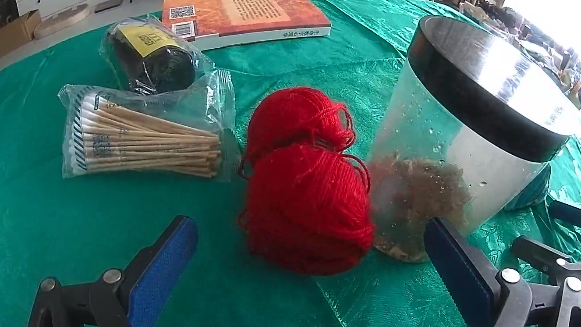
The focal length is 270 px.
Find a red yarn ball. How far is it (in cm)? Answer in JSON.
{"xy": [306, 221], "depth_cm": 10.3}
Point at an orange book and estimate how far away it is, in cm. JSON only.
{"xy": [217, 17], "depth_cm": 28.4}
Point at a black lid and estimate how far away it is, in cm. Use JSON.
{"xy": [475, 72], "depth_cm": 7.4}
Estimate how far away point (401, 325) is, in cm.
11.8
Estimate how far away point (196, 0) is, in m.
0.310
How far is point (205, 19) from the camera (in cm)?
27.7
